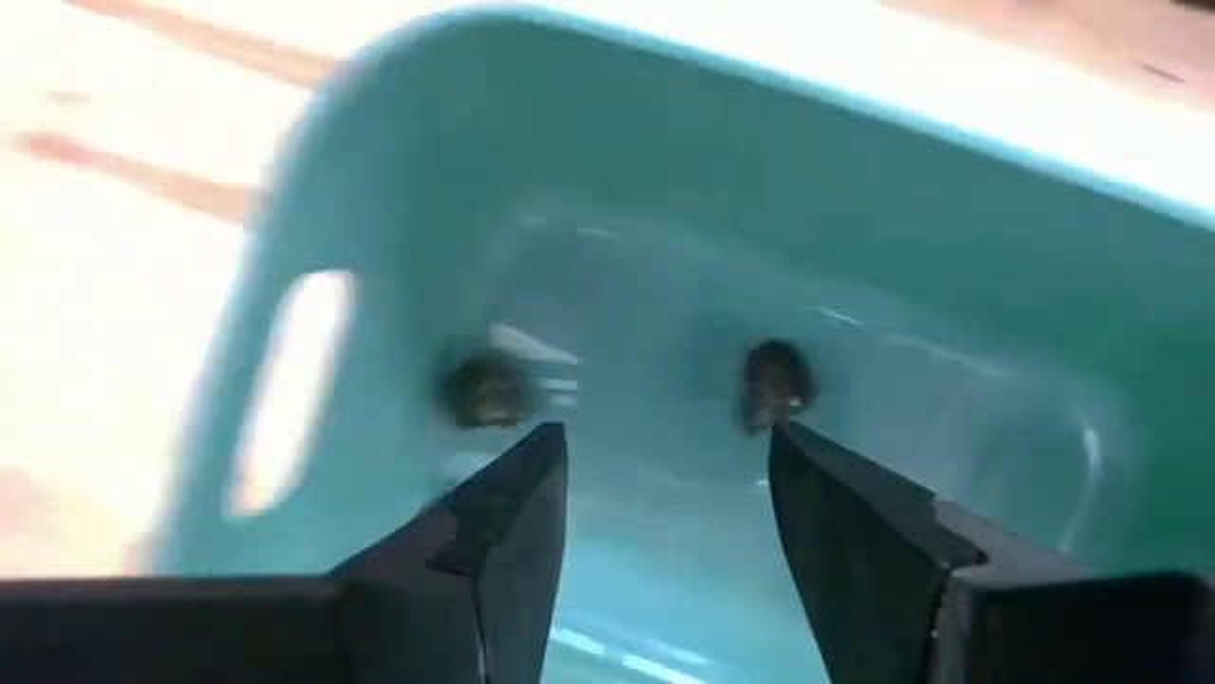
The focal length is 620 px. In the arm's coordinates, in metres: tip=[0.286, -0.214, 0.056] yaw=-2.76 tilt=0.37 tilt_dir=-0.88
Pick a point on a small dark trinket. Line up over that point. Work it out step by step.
Small dark trinket: at (779, 380)
Where the gripper would land: (682, 409)
Error right in the image ≈ 0.025 m
Error up in the image ≈ 0.008 m
Image right, in the arm's axes = (cos(yaw), sin(yaw)) = (cos(-2.76), sin(-2.76)) = (-0.928, -0.372)
Image up, in the arm's axes = (-sin(yaw), cos(yaw)) = (0.372, -0.928)
Move = error right × image right + error up × image up = 0.025 × (-0.928, -0.372) + 0.008 × (0.372, -0.928) = (-0.020, -0.017) m
Goal = tip + move = (0.286, -0.214) + (-0.020, -0.017) = (0.266, -0.231) m
Length of the move = √((-0.020)² + (-0.017)²) = 0.026 m
Already lined up (within 0.02 m)? 0.026 ≥ 0.02, so no
